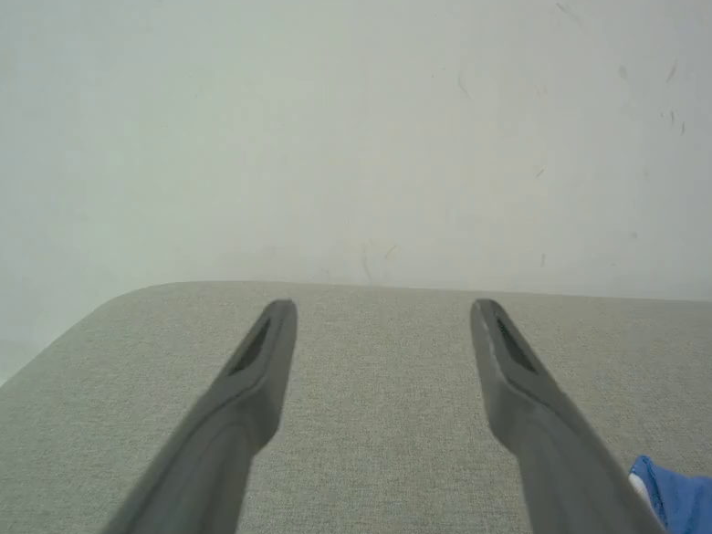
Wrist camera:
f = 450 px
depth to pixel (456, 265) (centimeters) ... 70
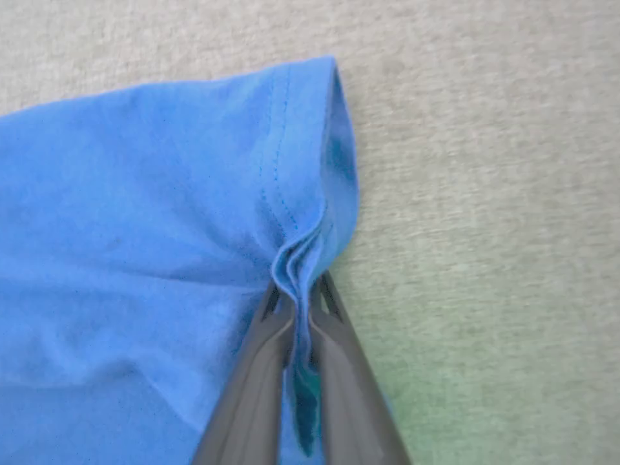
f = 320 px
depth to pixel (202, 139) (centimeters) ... 11
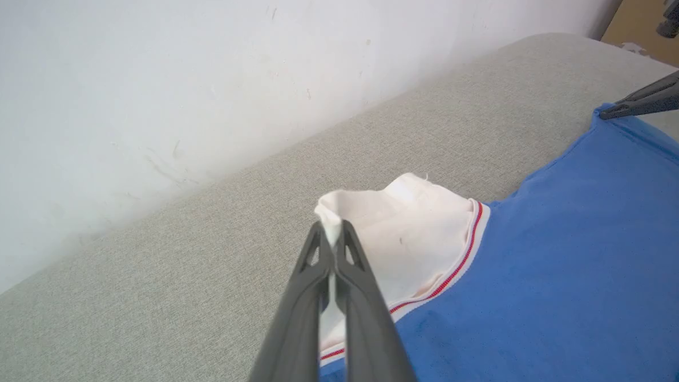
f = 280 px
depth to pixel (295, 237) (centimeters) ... 28
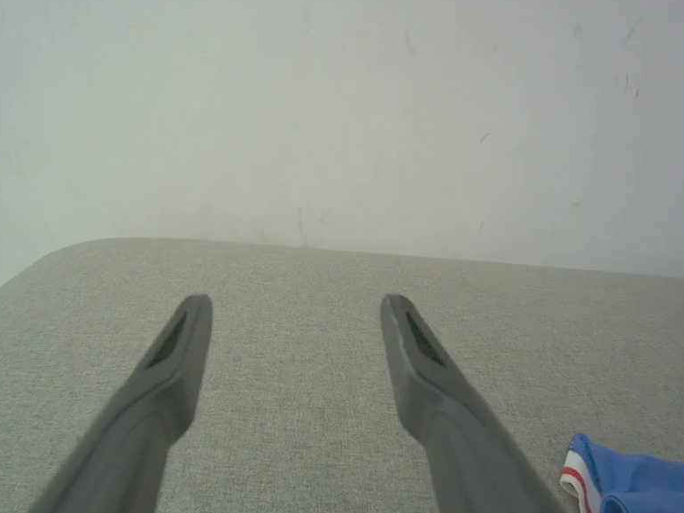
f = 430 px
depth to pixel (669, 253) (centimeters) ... 71
